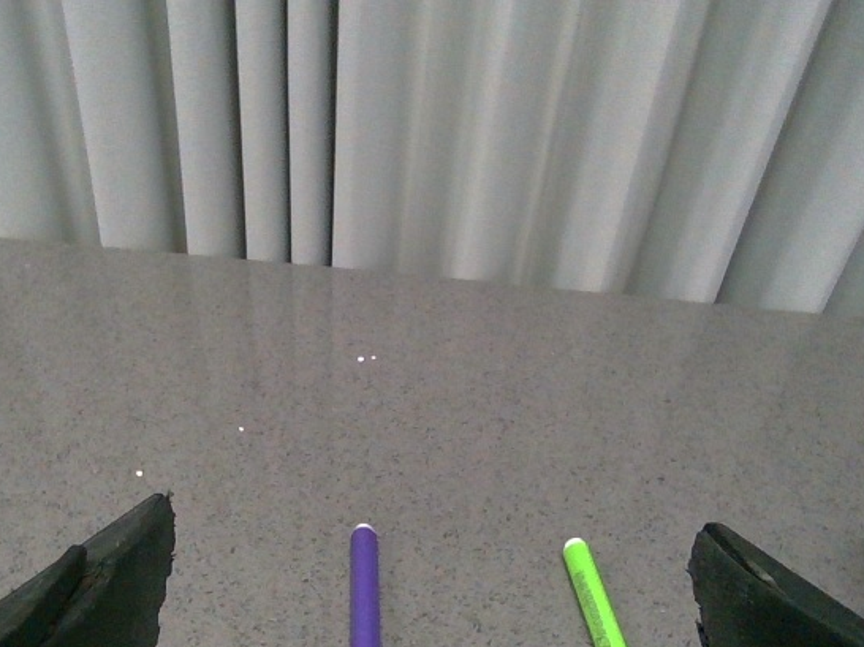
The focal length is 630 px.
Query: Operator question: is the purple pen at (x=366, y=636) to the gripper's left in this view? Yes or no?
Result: Yes.
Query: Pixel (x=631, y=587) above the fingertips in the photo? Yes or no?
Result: No.
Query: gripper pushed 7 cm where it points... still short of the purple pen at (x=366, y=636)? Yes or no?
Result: Yes.
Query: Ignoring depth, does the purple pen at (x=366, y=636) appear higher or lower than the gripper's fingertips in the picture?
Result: Lower.
